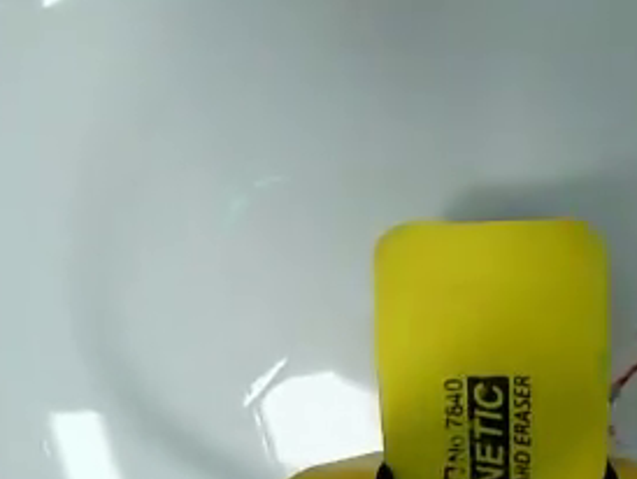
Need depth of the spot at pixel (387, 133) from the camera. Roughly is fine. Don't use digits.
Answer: Fourteen centimetres.
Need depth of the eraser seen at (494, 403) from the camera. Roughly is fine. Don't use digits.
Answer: Eight centimetres.
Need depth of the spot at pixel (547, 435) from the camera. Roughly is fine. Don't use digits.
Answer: Eight centimetres.
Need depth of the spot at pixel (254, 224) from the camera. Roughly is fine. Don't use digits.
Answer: Fifteen centimetres.
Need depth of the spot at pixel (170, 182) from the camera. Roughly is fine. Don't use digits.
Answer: Seventeen centimetres.
